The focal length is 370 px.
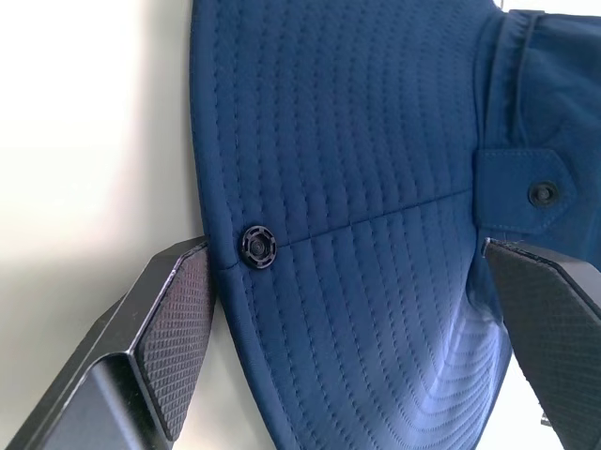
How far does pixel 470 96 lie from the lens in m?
0.16

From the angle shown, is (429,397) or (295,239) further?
(429,397)

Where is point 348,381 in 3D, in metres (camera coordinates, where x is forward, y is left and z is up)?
(0.107, -0.015, -0.045)

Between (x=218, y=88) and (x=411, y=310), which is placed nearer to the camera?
(x=218, y=88)

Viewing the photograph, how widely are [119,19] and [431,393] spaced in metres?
0.16

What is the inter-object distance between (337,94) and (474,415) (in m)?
0.18

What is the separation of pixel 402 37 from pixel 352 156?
0.06 metres

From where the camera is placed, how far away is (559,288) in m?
0.07

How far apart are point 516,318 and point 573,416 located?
0.02 metres

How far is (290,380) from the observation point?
9.4cm

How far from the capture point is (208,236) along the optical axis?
84mm

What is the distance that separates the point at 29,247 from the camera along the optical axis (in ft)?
0.24

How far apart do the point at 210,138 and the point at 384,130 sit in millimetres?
63

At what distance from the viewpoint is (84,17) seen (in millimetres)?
77

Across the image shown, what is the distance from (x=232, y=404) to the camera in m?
0.10

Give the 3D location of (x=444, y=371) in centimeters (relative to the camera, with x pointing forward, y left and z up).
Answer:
(15.1, -6.1, -6.0)

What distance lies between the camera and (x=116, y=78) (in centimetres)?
8.1

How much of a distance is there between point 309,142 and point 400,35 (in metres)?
0.06

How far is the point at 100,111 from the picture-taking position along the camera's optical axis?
0.260ft

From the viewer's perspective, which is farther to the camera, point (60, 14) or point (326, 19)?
point (326, 19)

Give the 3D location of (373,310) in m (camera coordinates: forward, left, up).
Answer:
(0.111, -0.023, -0.026)
